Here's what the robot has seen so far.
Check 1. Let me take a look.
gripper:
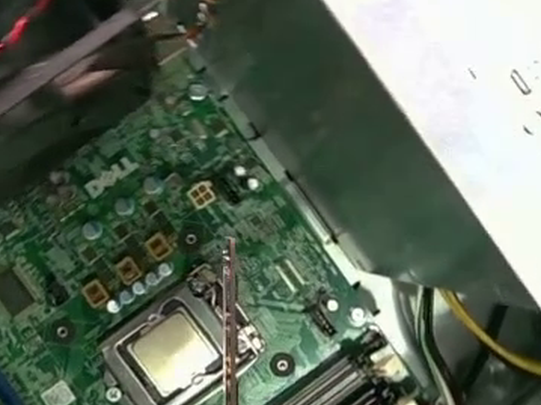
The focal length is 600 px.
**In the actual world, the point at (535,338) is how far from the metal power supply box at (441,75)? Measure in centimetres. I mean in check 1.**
21.6 cm

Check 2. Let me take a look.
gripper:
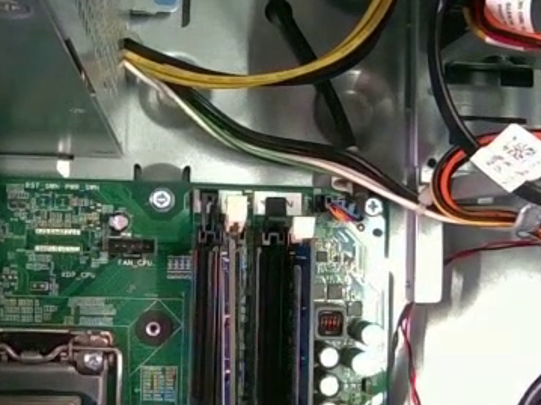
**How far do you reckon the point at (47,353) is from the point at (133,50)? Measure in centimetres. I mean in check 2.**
10.2 cm

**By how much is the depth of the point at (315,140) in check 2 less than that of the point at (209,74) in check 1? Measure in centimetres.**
7.2 cm

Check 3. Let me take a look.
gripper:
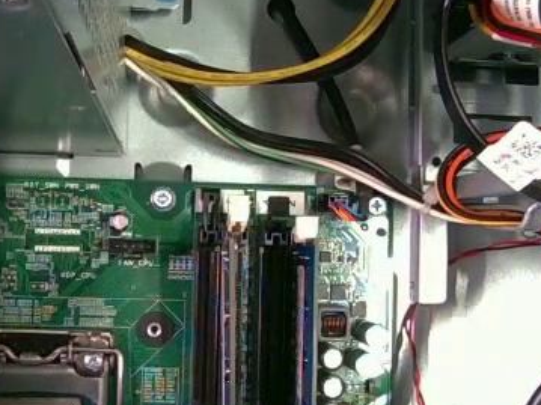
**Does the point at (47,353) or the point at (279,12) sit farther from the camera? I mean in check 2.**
the point at (279,12)

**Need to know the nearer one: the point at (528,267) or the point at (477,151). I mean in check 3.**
the point at (477,151)

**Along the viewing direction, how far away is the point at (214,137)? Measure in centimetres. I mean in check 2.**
21.4 cm

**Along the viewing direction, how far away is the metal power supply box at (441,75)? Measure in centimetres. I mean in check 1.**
15.6 cm

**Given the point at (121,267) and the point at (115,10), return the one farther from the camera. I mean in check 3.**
the point at (121,267)

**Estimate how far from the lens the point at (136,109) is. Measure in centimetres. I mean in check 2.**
21.1 cm

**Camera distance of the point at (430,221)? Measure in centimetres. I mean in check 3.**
21.8 cm

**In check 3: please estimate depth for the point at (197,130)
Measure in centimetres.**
21.1 cm

